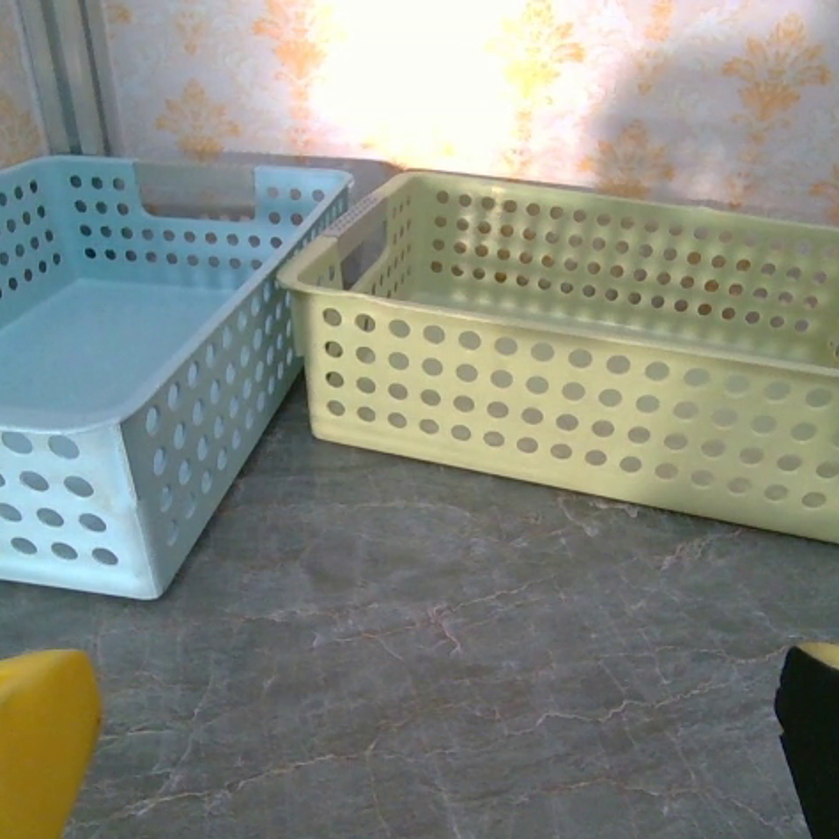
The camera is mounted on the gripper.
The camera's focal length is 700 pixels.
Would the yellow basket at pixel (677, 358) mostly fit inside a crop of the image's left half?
No.
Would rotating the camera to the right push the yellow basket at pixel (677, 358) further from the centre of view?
No.
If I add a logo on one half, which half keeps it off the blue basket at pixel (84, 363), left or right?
Right.
